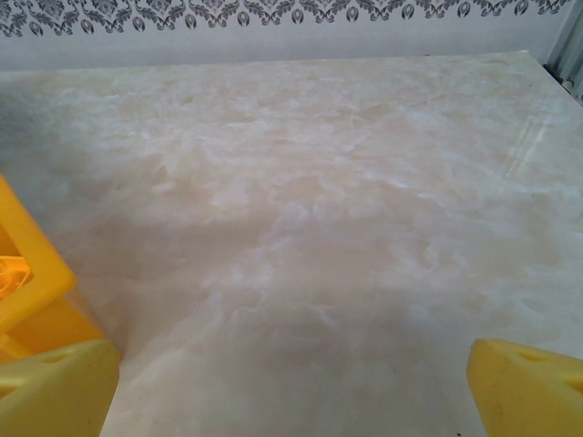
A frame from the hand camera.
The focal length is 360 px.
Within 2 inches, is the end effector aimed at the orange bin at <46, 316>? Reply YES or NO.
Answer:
NO
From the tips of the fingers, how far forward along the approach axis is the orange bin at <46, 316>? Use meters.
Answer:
0.035
